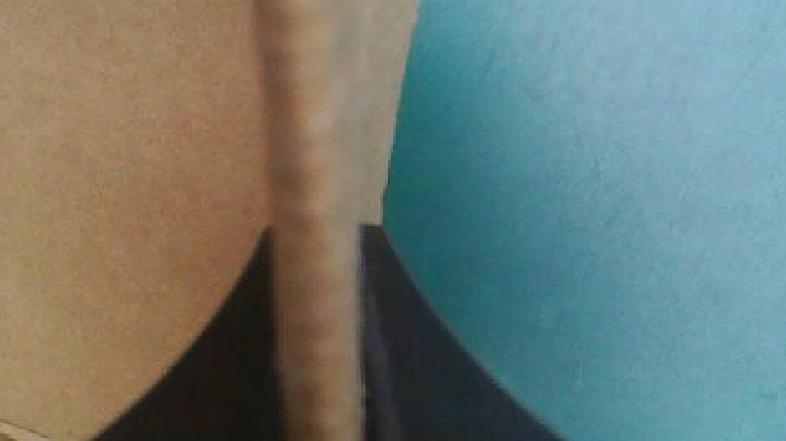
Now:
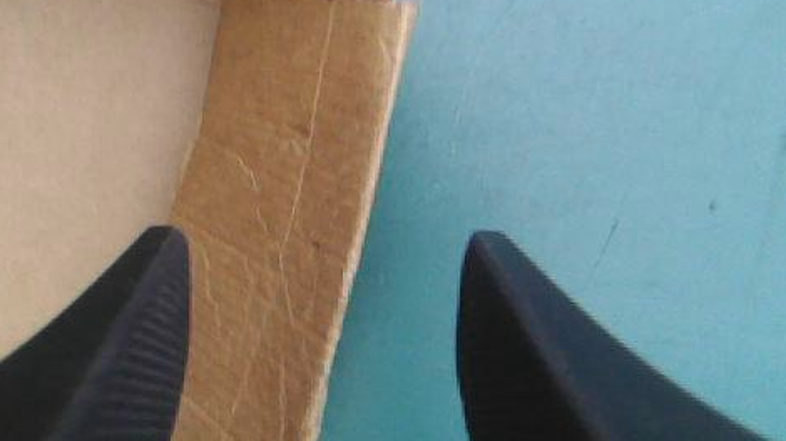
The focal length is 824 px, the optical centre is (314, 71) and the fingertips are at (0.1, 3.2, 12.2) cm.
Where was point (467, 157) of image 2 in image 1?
[693, 242]
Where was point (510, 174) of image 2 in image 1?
[748, 268]
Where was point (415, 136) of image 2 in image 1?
[628, 211]
